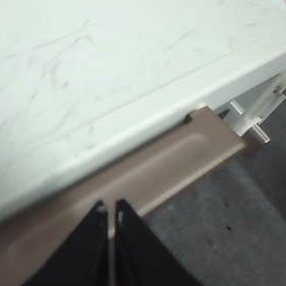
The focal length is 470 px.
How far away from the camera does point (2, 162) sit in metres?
0.17

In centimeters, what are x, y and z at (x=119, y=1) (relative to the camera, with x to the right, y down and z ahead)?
(-1.1, -7.0, 22.7)

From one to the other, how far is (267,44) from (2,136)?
147 mm

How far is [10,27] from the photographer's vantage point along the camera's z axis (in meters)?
0.20

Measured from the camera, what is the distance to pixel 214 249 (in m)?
0.41

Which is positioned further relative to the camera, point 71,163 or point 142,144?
point 142,144

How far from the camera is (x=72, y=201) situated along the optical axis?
18.0 centimetres

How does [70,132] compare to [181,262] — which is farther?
[181,262]

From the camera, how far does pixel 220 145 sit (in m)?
0.22

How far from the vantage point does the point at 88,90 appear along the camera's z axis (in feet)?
0.63

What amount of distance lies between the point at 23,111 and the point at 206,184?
29.0 cm

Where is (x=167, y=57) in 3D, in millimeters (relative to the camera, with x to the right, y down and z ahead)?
(11, -40, 217)

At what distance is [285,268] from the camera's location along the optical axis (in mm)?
423

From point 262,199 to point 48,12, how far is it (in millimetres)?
312

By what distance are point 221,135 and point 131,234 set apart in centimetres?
13.0

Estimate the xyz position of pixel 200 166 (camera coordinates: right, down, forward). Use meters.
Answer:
(0.025, 0.010, 0.207)

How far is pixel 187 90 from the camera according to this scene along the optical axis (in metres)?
0.21

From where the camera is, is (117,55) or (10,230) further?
(117,55)

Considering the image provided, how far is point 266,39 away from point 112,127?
0.11m

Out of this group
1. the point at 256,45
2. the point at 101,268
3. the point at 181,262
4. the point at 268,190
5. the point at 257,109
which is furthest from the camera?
the point at 268,190

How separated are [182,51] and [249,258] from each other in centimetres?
25.0

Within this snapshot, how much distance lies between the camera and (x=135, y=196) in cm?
18.9

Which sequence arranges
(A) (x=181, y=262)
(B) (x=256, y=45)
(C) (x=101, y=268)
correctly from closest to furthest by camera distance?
(C) (x=101, y=268) → (B) (x=256, y=45) → (A) (x=181, y=262)
